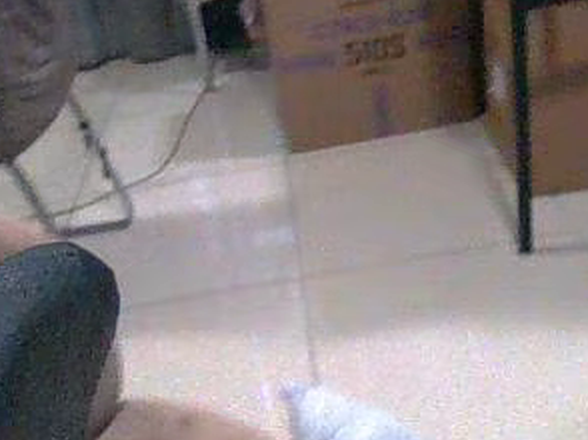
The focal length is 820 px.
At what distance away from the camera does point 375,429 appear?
746 mm

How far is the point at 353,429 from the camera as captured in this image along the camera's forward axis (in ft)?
2.437

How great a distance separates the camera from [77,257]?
10.3 centimetres

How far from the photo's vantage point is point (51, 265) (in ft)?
0.303

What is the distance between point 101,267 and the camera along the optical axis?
4.24 inches
